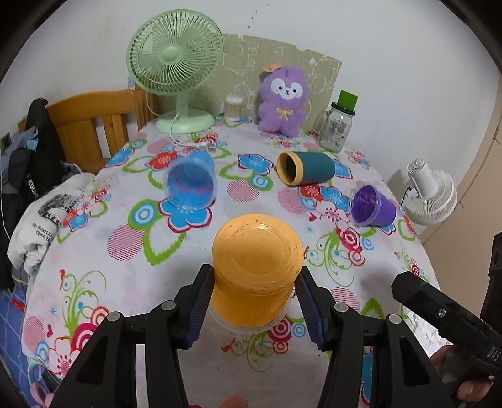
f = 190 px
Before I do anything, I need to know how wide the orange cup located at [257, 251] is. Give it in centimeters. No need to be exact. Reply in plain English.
The orange cup located at [257, 251] is roughly 4 cm across.
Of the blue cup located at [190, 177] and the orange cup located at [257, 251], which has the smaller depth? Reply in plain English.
Looking at the blue cup located at [190, 177] and the orange cup located at [257, 251], the camera sits closer to the orange cup.
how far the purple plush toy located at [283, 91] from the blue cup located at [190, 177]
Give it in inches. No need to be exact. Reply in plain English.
Measured point to point, the purple plush toy located at [283, 91] and the blue cup located at [190, 177] are 14 in apart.
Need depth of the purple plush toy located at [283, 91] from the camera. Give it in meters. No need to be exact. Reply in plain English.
In camera coordinates, the purple plush toy located at [283, 91] has a depth of 0.44 m.
